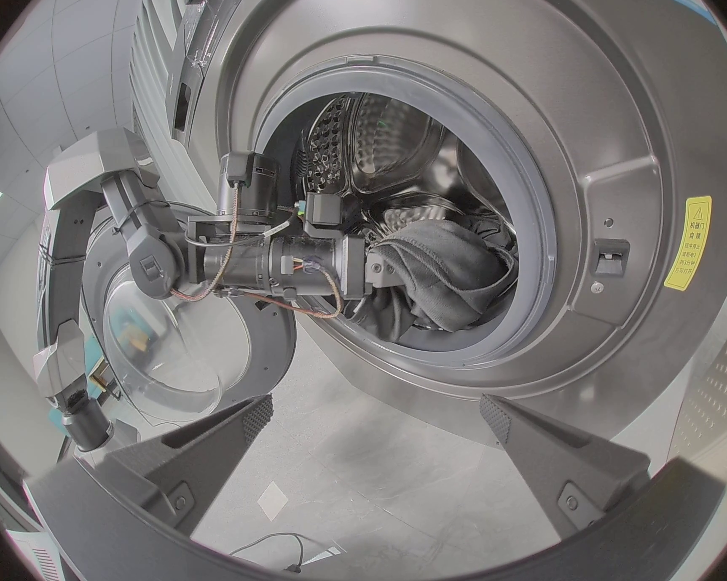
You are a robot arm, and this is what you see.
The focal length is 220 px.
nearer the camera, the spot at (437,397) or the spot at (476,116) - The spot at (476,116).
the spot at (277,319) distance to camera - 14.1 inches.
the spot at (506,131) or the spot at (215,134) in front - The spot at (506,131).
